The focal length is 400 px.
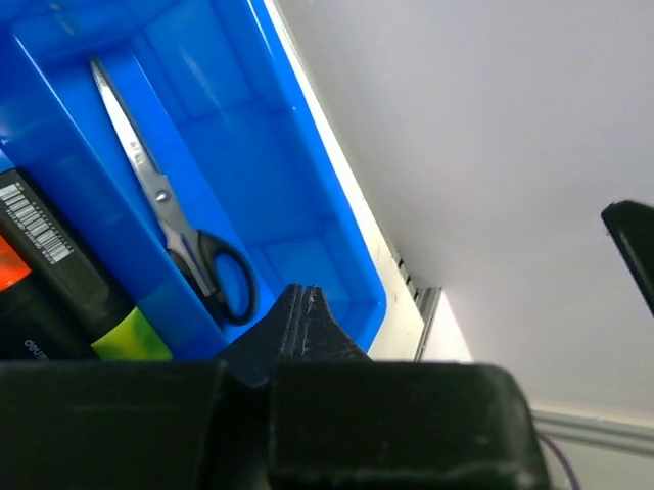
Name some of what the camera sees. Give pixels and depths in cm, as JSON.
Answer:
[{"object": "scissors", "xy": [176, 227], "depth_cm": 20.9}]

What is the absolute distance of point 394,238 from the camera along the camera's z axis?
50.1cm

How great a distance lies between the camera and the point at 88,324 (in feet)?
0.537

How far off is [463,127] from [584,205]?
142 millimetres

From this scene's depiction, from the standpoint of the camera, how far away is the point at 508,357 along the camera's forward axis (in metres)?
0.594

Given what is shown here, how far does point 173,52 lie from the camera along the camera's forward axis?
0.633 ft

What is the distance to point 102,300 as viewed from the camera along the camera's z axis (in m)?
0.168

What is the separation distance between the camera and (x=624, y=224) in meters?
0.172

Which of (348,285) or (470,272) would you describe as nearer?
(348,285)

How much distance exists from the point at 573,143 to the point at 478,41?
0.405ft

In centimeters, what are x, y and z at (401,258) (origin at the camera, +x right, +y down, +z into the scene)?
(10.3, 1.2, 50.7)

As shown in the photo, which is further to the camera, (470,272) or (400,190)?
(470,272)

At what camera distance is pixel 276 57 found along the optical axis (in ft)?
0.575

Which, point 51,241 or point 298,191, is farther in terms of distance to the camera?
point 298,191

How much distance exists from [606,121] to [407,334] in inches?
10.81

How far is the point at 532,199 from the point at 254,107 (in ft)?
1.057

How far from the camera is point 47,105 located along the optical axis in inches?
5.00

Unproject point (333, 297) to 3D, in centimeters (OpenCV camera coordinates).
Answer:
(0.9, 3.0, 24.8)
